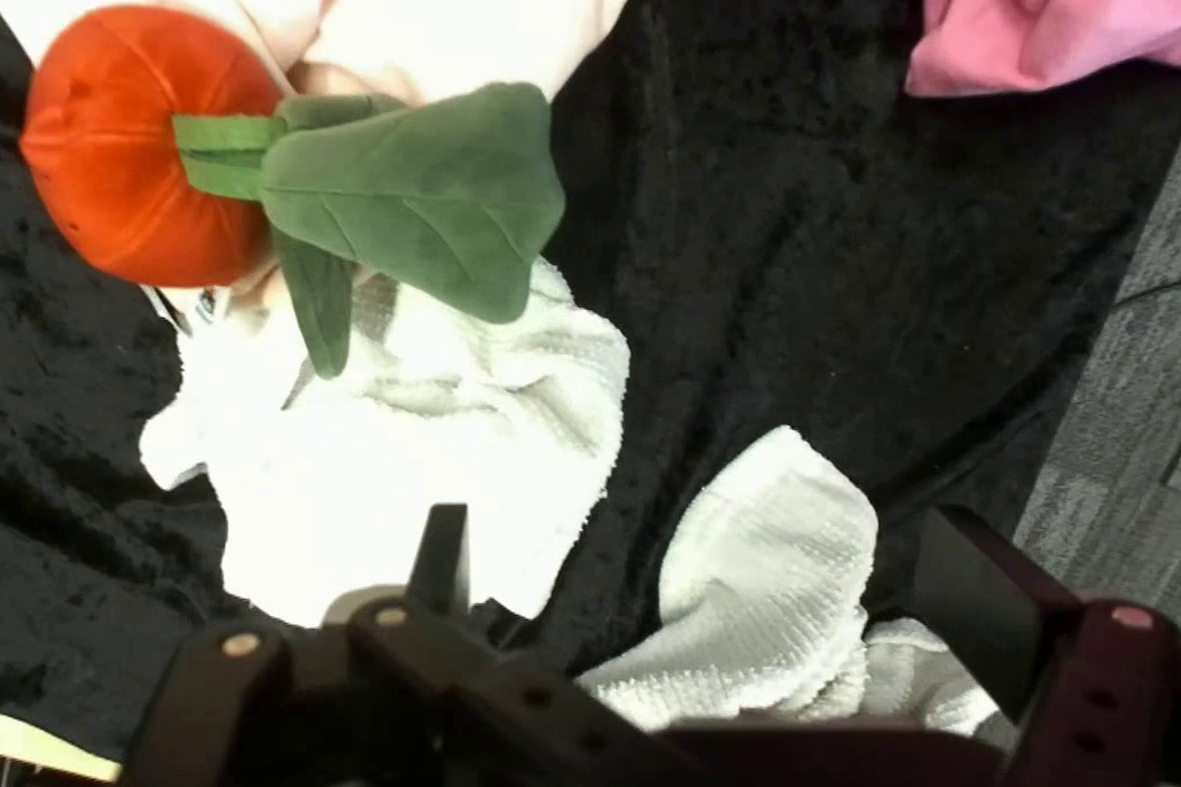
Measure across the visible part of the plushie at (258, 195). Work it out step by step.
Actual size ≈ 15.2 cm
Opposite edges: (21, 146), (538, 253)
Size in the image = √((538 - 21)² + (253 - 146)²) = 528 px
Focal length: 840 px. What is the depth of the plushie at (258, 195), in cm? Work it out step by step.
Depth = focal length · actual size / size in the image = 840 · 15.2 / 528 = 24.2 cm
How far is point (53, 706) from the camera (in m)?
0.407
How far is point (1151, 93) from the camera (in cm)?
31.1
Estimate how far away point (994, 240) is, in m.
0.331
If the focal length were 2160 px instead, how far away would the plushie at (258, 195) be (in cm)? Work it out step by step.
Depth = focal length · actual size / size in the image = 2160 · 15.2 / 528 = 62.2 cm
